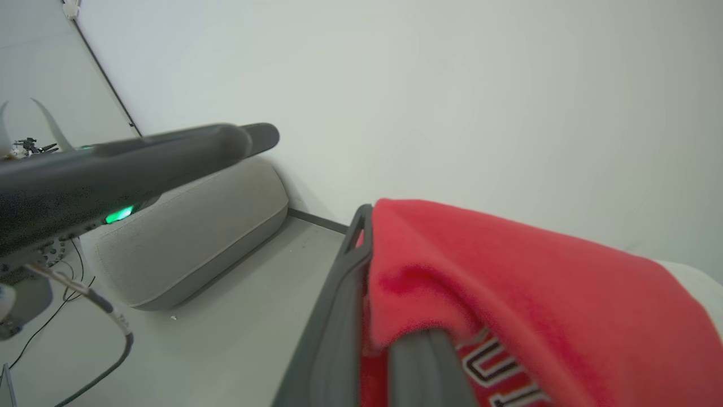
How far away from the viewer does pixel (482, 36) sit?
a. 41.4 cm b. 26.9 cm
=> a
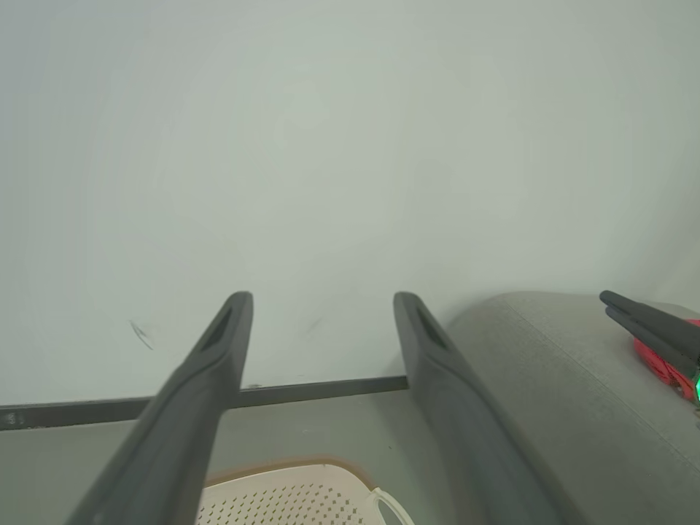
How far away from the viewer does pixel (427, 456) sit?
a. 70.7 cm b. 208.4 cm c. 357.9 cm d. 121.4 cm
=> a
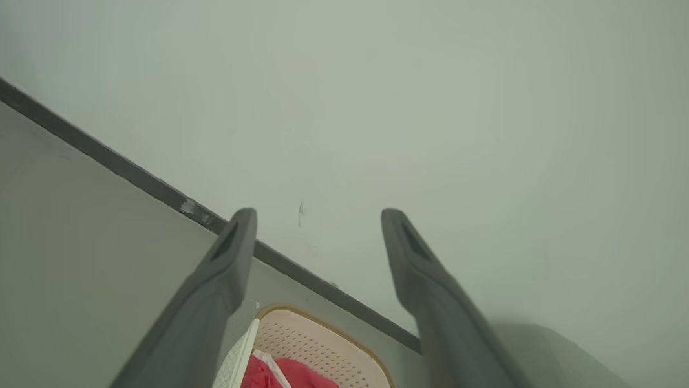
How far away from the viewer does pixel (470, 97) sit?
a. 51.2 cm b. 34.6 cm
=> a
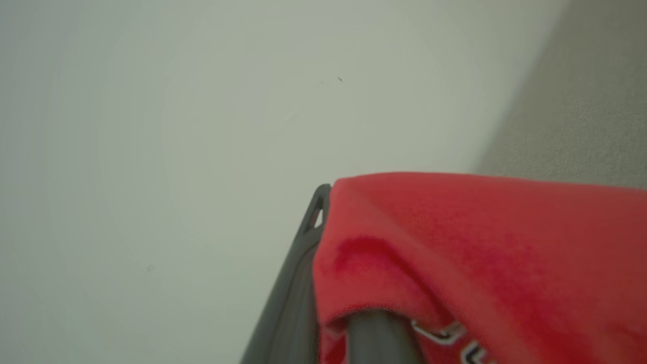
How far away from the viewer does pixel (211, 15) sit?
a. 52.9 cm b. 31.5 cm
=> b
